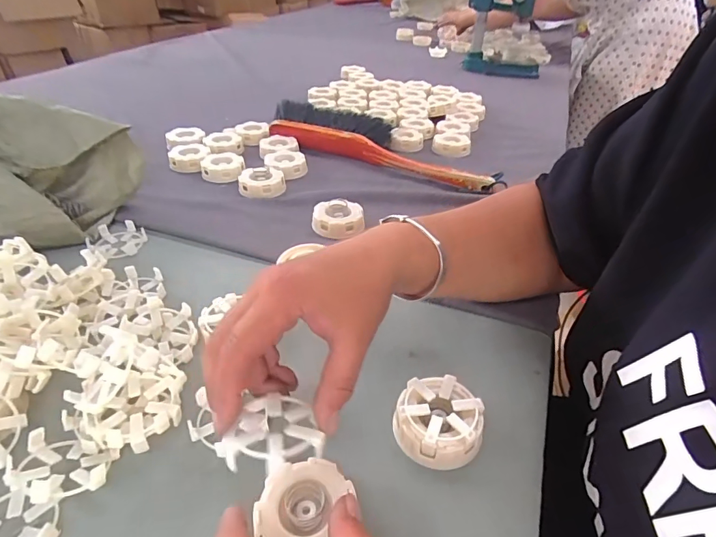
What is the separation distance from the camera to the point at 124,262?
47.7 centimetres

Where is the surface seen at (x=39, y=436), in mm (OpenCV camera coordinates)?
(-212, 112, 293)

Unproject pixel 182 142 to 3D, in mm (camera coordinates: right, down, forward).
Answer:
(-267, -191, 668)

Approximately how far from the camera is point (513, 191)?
1.358 feet

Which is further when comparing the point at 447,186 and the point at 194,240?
the point at 447,186

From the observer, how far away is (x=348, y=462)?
0.978 ft

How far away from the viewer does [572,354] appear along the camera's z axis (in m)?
0.393

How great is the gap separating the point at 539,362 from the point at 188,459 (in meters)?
0.285

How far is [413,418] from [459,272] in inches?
4.50

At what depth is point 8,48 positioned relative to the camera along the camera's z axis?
70.74 inches

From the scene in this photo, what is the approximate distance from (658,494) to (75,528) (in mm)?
334

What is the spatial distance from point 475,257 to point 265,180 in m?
0.340

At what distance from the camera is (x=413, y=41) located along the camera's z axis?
1.373 meters

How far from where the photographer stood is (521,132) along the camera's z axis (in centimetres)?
82.2

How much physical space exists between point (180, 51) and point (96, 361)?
996 mm

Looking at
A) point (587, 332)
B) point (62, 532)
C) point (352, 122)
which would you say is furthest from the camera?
point (352, 122)

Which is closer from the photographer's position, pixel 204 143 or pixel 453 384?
pixel 453 384

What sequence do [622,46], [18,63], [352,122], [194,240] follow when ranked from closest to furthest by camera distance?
[194,240] → [352,122] → [622,46] → [18,63]

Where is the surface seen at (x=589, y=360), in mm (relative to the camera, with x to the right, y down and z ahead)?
(193, 76, 367)

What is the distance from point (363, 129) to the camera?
2.219 ft

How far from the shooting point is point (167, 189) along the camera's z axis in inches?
23.18

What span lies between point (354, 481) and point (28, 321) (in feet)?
0.899

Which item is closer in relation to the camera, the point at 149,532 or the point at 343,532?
the point at 343,532
